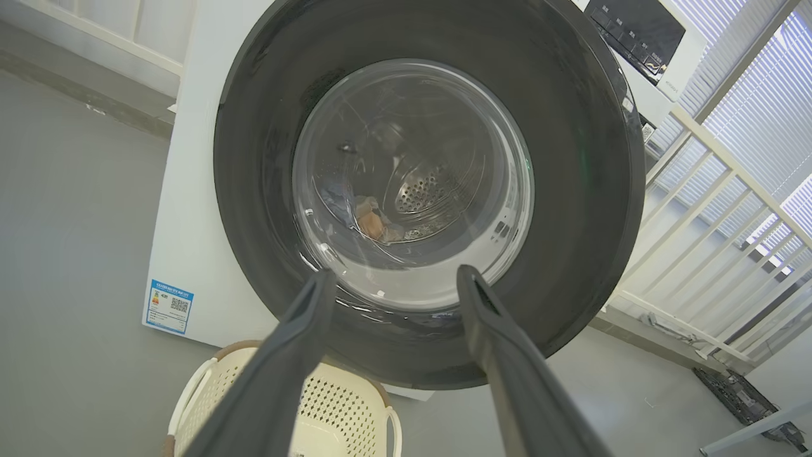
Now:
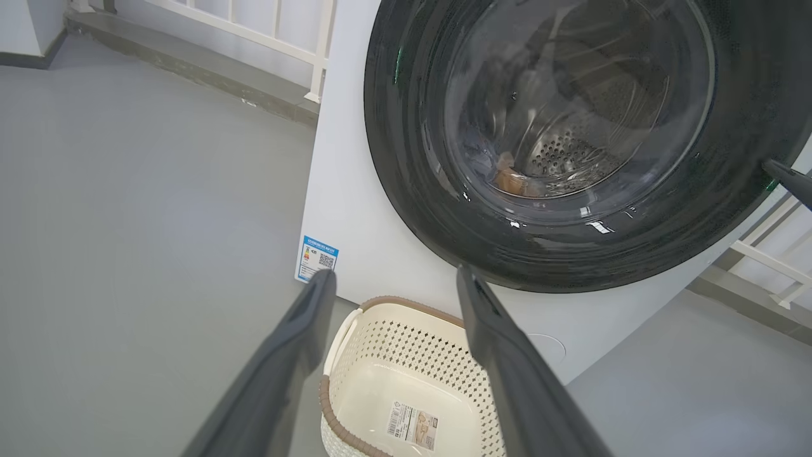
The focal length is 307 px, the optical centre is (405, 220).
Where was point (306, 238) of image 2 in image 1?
[154, 282]
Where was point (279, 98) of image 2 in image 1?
[135, 109]
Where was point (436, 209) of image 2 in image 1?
[297, 254]
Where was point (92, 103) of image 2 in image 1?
out of view
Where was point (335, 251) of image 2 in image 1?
[189, 295]
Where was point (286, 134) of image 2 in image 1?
[142, 151]
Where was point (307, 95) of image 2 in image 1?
[171, 107]
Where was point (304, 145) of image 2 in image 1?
[165, 165]
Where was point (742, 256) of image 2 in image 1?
hidden
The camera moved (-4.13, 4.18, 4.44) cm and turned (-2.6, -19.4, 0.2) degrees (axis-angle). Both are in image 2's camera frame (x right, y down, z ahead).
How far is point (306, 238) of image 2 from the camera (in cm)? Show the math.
In image 1: (154, 282)
Lens distortion: too large to triangulate
Depth by eye ≈ 51.0 cm
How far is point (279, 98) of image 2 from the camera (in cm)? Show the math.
In image 1: (135, 109)
Lens distortion: too large to triangulate
Depth by eye ≈ 102.7 cm
